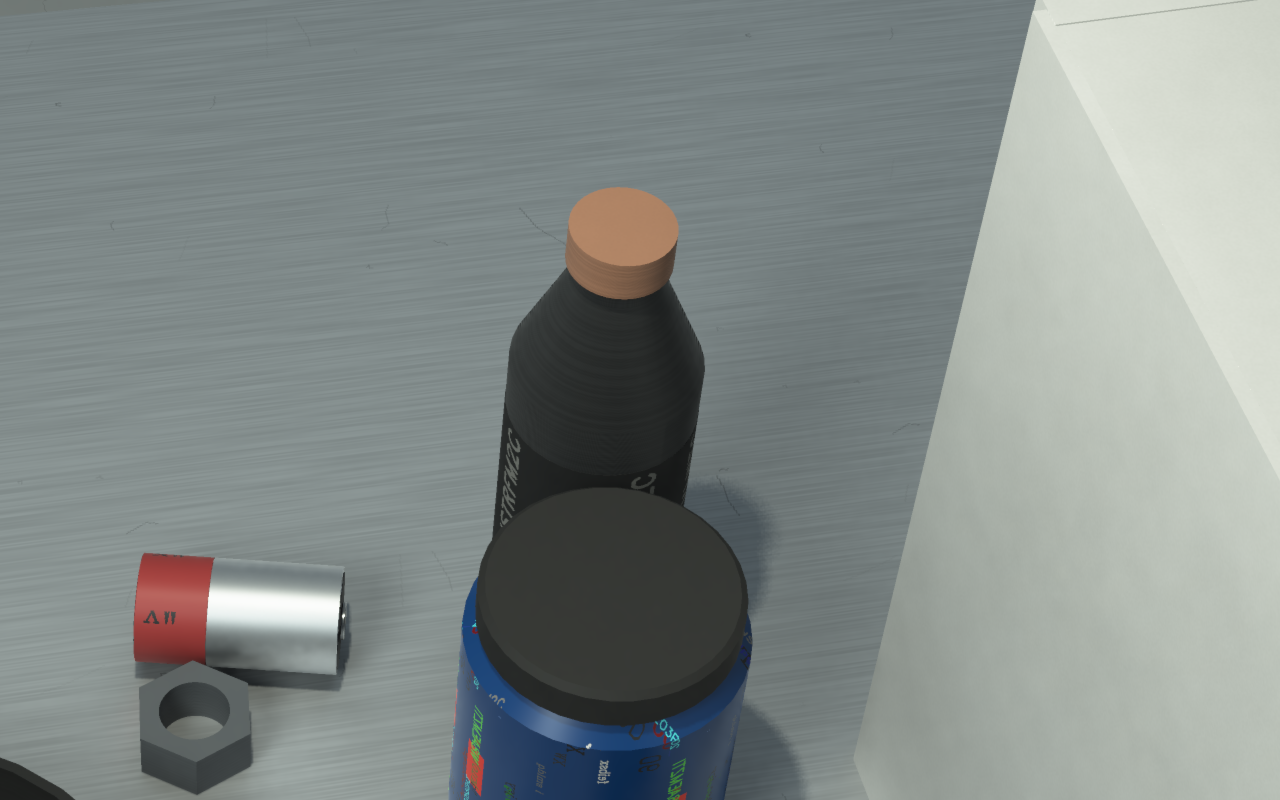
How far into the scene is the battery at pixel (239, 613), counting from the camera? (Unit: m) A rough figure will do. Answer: The battery at pixel (239, 613) appears at a camera distance of 0.97 meters.
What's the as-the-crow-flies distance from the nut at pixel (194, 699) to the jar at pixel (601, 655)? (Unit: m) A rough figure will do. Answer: Measured in 3D, the distance from the nut at pixel (194, 699) to the jar at pixel (601, 655) is 0.16 meters.
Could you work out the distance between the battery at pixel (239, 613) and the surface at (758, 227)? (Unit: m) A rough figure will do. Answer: The battery at pixel (239, 613) and the surface at (758, 227) are 0.26 meters apart.
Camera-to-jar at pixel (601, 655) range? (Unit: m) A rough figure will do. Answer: Measured from the camera, the jar at pixel (601, 655) is 0.87 meters away.
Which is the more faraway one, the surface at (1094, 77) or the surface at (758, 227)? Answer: Given the surface at (1094, 77) and the surface at (758, 227), the farther one from the lens is the surface at (758, 227).
